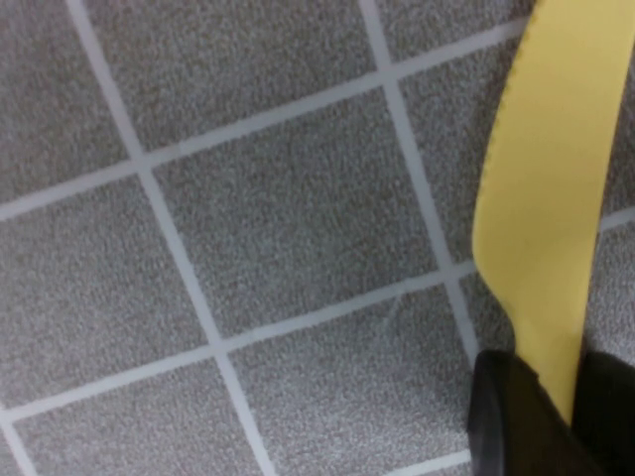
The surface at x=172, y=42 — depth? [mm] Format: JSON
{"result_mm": 113}
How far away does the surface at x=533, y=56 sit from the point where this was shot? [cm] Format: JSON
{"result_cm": 10.9}
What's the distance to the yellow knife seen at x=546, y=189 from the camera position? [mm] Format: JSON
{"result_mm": 113}
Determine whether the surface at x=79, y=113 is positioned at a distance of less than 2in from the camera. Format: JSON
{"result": false}
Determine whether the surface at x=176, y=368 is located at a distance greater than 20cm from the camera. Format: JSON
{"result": false}
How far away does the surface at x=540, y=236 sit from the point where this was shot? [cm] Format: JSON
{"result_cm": 11.4}
